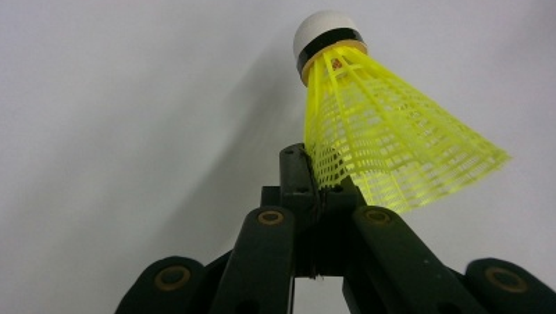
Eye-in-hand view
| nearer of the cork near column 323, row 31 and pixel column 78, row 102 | cork near column 323, row 31 |
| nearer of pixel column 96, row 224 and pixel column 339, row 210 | pixel column 339, row 210 |
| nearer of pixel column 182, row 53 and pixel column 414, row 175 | pixel column 414, row 175 |
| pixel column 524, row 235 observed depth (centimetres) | 16.3 |
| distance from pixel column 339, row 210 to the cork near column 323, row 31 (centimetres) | 5.6 |
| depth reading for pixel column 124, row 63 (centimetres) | 15.9 |
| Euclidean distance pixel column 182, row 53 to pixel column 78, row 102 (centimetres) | 5.9 |
